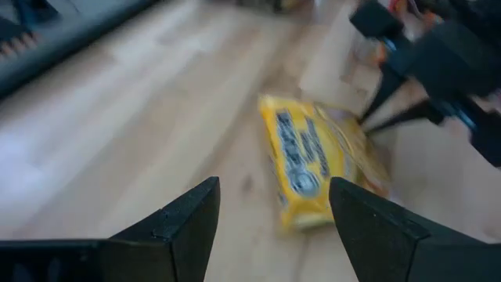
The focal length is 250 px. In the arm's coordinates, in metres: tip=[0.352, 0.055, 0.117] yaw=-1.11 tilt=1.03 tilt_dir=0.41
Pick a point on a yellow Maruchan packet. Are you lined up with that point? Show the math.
Yellow Maruchan packet: pixel (321, 148)
Going straight down, the gripper lands at: (252, 261)
Gap right in the image ≈ 0.058 m
Gap up in the image ≈ 0.085 m
Image right, in the arm's axes = (cos(yaw), sin(yaw)) = (cos(-1.11), sin(-1.11)) = (0.445, -0.896)
Image up, in the arm's axes = (-sin(yaw), cos(yaw)) = (0.896, 0.445)
Move = gap right * image right + gap up * image up = 0.058 * (0.445, -0.896) + 0.085 * (0.896, 0.445) = (0.102, -0.014) m
Target = tip + move = (0.352, 0.055) + (0.102, -0.014) = (0.454, 0.041) m
Distance to move = sqrt(0.102^2 + (-0.014)^2) = 0.103 m
Lined up (within 0.02 m)? 0.103 >= 0.02, so no
